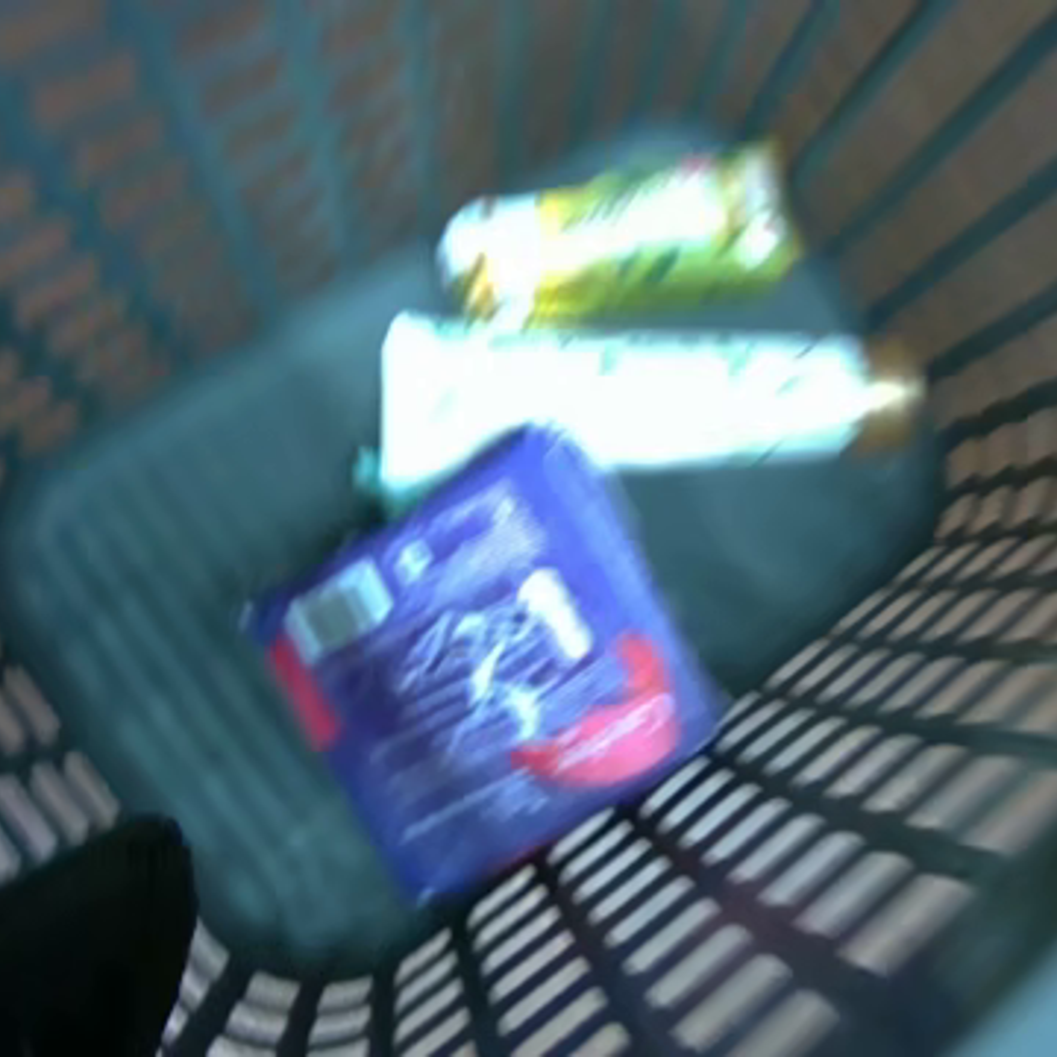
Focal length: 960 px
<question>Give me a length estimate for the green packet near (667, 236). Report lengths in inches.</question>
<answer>I'd say 5.7 inches.</answer>
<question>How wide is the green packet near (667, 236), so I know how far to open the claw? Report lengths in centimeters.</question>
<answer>About 5.6 centimeters, judging by the image.</answer>
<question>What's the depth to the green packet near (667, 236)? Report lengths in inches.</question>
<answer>About 15.0 inches.</answer>
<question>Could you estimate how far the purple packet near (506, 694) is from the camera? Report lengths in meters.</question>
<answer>Maybe 0.310 meters.</answer>
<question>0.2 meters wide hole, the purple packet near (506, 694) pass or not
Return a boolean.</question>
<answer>true</answer>
